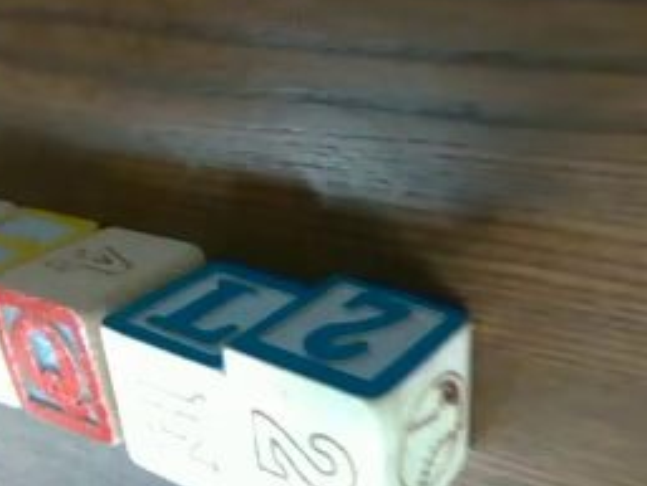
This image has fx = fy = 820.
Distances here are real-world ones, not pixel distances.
range the spot at (434, 363) to the spot at (517, 300): 1.8 centimeters.
Euclidean distance the spot at (545, 167) to the spot at (164, 462): 8.8 centimeters.
the spot at (429, 197)–the spot at (230, 358) distance: 4.1 centimeters.
the spot at (164, 462) distance to camera: 15.7 centimeters.
the spot at (545, 167) camera distance: 11.8 centimeters.
sensor-to-spot at (487, 394) distance: 14.2 centimeters.
